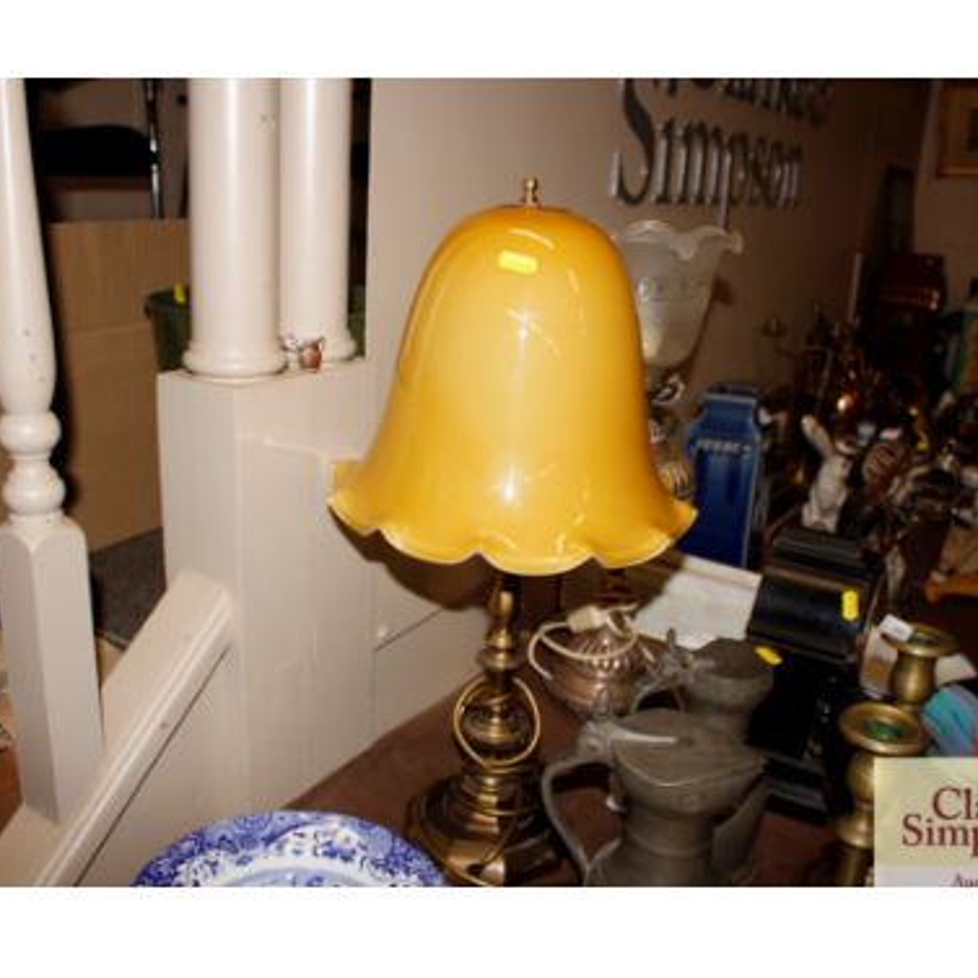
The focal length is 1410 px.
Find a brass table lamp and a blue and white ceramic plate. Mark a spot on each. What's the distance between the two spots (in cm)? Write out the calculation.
Brass table lamp: pixel (512, 481), depth ≈ 94.0 cm
Blue and white ceramic plate: pixel (291, 854), depth ≈ 99.5 cm
Difference in the image plane ≈ 30.6 cm
Depth difference = 99.5 - 94.0 = 5.5 cm
Straight-line distance = sqrt(difference in the image plane^2 + depth difference^2) = sqrt(30.6^2 + 5.5^2) = 31.1 cm
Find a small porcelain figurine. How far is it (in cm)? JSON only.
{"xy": [826, 478], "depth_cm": 159.7}
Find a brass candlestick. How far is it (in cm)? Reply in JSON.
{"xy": [859, 779], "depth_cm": 96.7}
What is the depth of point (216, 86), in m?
0.991
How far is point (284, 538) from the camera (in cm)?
110.1
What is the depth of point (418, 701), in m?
1.358
